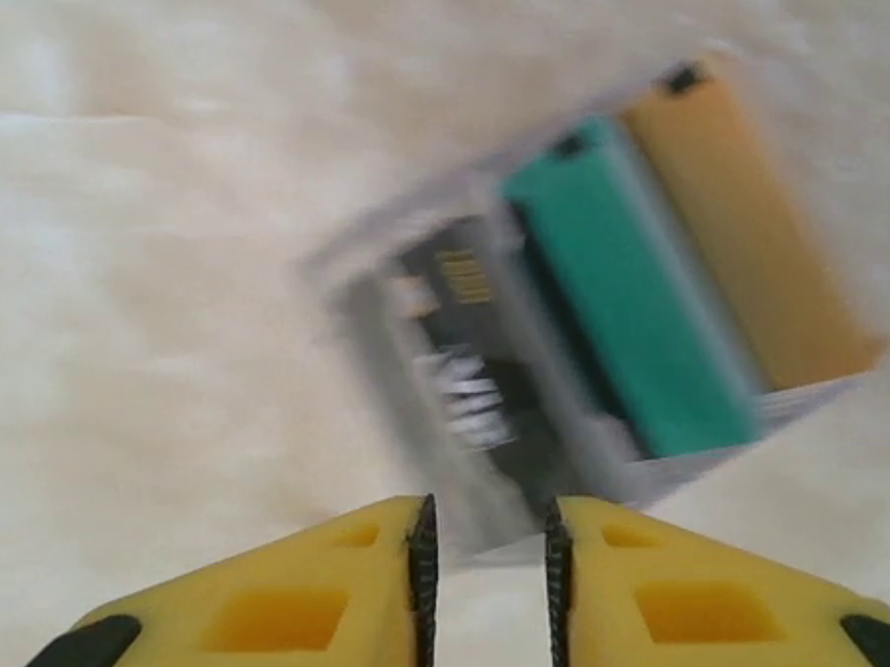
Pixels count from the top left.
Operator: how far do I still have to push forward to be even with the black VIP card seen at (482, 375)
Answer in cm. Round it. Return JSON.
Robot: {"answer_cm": 11}
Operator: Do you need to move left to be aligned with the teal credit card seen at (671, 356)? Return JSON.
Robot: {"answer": false}
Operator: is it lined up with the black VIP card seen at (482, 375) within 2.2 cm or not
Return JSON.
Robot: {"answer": false}
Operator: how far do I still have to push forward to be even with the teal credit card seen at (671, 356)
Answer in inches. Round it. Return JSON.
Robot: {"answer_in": 4}
